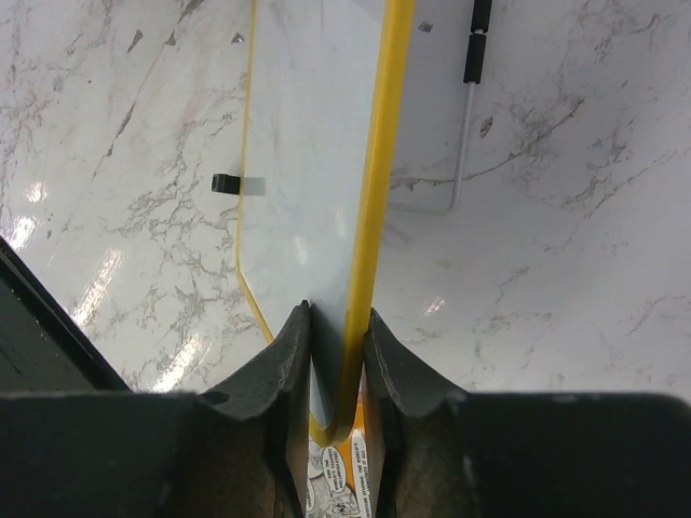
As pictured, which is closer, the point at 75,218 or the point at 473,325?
the point at 473,325

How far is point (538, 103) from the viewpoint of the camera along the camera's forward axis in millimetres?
251

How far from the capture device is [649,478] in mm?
31

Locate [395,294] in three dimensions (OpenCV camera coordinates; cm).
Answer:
(3.6, 2.4, 29.3)

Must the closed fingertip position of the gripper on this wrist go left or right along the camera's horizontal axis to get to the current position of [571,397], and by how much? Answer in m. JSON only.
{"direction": "right", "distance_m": 0.021}

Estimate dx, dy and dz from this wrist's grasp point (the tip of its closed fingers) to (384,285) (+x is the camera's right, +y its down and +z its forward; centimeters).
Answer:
(3.1, -0.3, 14.6)

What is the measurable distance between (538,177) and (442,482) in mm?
255

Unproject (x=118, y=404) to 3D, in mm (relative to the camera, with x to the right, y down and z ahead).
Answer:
(-19, 12, 35)

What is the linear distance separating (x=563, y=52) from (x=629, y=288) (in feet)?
0.472

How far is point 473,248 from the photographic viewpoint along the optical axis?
0.273m

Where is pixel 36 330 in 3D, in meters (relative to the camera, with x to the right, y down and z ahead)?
(-0.311, 0.072, 0.423)

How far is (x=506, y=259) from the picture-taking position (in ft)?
0.875

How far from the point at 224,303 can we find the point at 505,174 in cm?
23.2

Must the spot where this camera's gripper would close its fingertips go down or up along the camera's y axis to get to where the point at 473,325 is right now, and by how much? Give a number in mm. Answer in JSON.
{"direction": "down", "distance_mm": 22}

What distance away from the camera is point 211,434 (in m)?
0.038

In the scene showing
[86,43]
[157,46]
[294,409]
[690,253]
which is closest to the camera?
[294,409]

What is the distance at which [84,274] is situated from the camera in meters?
0.393

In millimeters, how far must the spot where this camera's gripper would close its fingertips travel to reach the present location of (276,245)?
68

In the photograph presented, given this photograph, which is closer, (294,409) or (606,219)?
(294,409)

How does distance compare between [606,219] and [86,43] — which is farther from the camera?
[86,43]

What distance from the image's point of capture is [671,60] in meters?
0.228

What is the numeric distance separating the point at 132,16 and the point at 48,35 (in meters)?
0.098

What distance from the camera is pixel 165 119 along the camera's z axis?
343 mm

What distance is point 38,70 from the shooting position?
0.385 meters

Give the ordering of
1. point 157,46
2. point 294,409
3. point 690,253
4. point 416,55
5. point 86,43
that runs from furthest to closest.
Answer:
point 86,43 > point 157,46 > point 416,55 > point 690,253 > point 294,409

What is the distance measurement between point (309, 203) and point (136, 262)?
0.892 ft

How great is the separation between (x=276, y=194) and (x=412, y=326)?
141 millimetres
